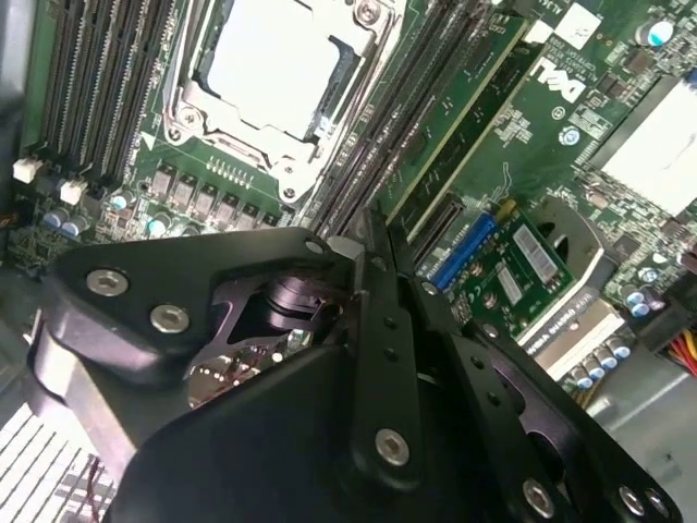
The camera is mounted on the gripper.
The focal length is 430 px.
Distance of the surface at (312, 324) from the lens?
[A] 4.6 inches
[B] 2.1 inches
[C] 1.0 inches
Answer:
[A] 4.6 inches
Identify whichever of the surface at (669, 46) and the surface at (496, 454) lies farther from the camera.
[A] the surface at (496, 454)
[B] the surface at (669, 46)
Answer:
[B] the surface at (669, 46)
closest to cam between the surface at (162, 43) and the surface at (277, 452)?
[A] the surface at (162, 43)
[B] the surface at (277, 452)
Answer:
[B] the surface at (277, 452)
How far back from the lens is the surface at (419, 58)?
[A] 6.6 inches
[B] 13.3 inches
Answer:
[A] 6.6 inches
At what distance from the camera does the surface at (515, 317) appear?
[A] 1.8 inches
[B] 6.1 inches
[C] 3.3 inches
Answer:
[B] 6.1 inches
